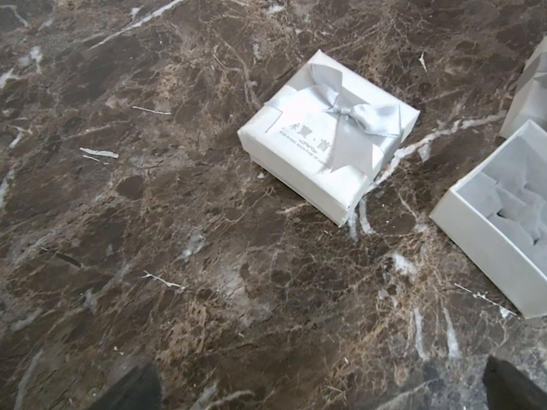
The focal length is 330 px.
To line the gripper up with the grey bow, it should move two centimetres to the right and three centimetres up.
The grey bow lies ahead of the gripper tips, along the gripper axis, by ten centimetres.
